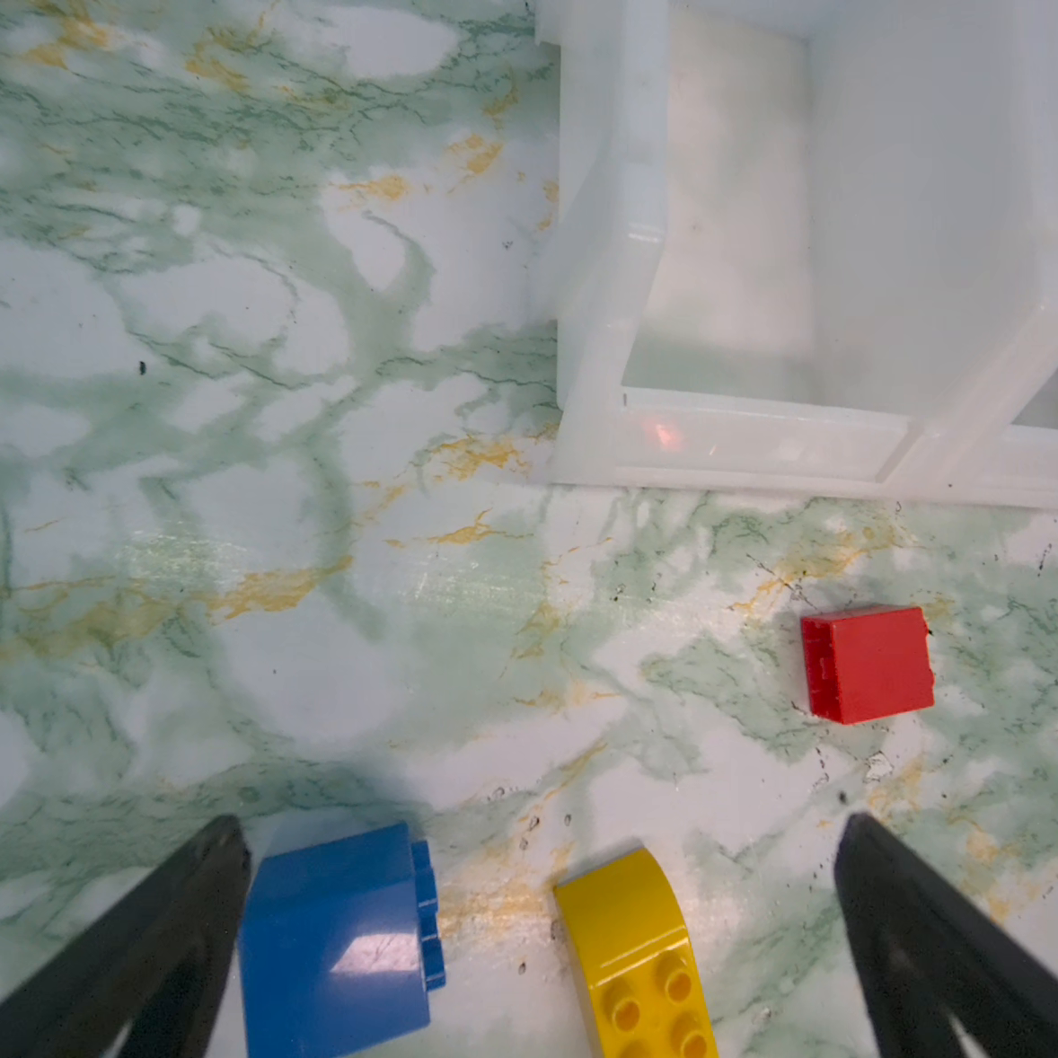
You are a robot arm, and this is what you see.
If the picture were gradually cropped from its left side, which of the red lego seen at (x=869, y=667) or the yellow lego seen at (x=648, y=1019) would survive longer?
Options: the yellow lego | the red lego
the red lego
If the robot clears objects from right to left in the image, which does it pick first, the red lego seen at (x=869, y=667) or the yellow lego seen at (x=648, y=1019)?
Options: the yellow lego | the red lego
the red lego
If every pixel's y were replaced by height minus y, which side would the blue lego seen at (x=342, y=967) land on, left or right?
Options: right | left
left
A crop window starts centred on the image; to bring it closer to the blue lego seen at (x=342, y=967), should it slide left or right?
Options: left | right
left
